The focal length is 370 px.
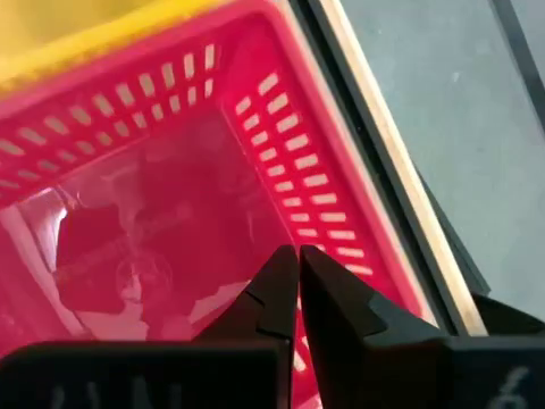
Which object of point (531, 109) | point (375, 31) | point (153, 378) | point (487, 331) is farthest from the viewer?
point (531, 109)

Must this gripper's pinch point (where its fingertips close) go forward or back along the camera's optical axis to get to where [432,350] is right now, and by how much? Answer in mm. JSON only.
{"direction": "back", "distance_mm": 68}

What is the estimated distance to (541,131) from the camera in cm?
118.5

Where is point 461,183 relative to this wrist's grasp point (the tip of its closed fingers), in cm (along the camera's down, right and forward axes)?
(-8.3, 56.7, 102.1)

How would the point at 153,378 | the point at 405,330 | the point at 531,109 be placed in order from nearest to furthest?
the point at 153,378, the point at 405,330, the point at 531,109

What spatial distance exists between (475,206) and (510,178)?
6.07 inches

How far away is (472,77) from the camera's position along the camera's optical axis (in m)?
1.12

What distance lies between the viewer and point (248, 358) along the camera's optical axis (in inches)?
1.37

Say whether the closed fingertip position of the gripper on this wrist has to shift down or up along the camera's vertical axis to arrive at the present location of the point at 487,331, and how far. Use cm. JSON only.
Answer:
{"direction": "down", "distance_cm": 6.2}

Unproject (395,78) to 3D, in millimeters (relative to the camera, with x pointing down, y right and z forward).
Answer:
(-360, 352, 1060)

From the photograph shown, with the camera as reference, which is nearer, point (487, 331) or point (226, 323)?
point (226, 323)

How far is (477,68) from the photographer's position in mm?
1118

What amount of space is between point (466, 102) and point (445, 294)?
3.571 ft

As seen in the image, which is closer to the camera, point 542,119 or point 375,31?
point 375,31

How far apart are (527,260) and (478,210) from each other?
10.33 inches

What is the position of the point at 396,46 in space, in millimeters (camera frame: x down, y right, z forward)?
(-452, 354, 1055)

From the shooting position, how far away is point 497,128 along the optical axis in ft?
3.77

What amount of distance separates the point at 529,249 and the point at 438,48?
0.71 m

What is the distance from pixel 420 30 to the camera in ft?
3.50

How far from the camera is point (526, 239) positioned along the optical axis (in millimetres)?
1204

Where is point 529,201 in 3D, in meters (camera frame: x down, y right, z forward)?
(-0.010, 0.833, 1.195)

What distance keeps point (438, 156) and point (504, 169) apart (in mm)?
244

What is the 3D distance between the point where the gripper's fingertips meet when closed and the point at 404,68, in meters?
1.10

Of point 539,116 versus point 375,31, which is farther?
point 539,116

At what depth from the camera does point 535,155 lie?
118.7 cm

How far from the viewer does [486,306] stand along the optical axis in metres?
0.25

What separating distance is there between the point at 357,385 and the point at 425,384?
0.076ft
